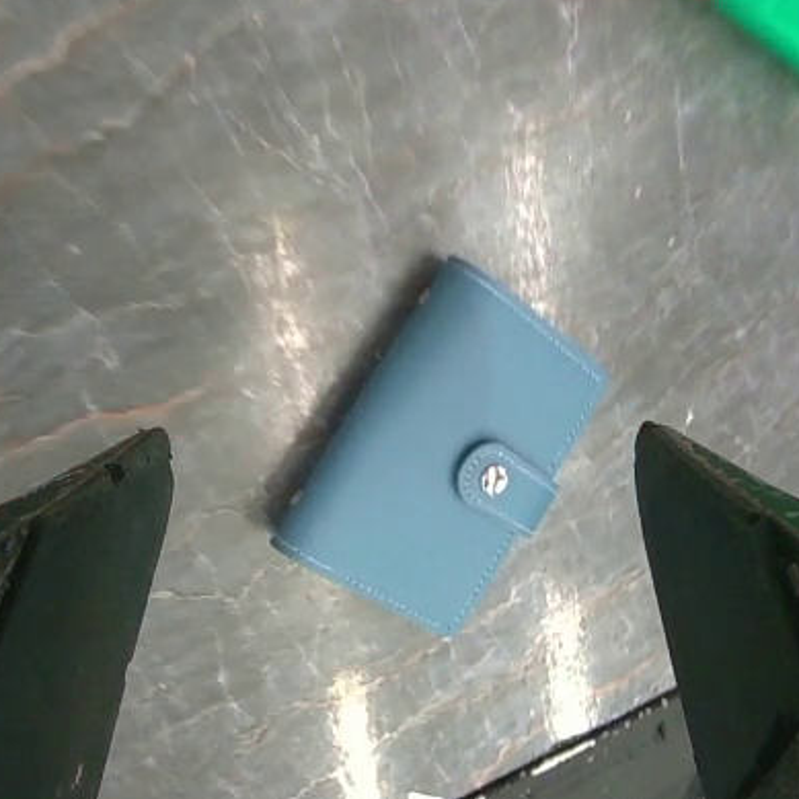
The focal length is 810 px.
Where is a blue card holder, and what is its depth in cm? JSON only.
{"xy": [436, 471], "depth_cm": 25.2}
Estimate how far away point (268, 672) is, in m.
0.259
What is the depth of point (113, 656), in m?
0.119
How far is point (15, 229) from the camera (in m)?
0.204
